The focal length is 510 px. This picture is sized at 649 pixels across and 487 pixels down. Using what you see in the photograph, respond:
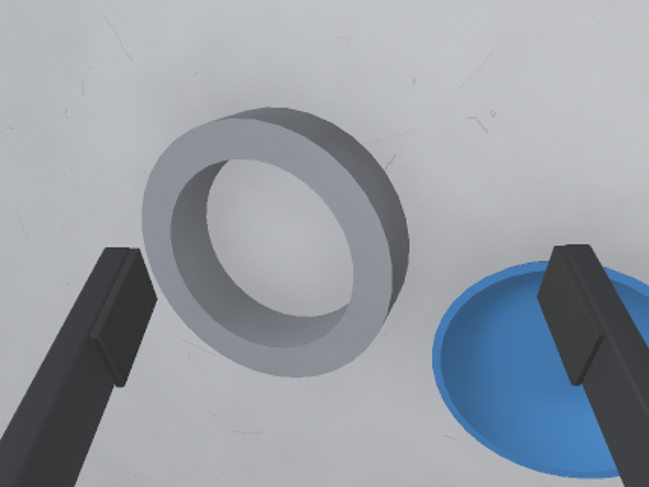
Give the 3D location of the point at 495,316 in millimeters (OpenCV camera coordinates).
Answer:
(62, 26, 181)

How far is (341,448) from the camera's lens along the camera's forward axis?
0.24m

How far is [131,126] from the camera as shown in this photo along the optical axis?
217 millimetres

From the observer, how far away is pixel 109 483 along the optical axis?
33.7 cm

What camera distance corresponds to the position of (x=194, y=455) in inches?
11.45

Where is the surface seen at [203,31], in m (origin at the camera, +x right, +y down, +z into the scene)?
(-0.044, -0.078, 0.187)

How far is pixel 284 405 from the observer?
0.25m

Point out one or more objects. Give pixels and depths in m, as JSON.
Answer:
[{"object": "bowl", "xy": [528, 380], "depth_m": 0.187}]

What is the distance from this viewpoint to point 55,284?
0.28 metres

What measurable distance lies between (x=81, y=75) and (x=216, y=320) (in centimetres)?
11.9

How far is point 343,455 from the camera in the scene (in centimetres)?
24.5

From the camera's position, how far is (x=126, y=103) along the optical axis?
0.701 feet
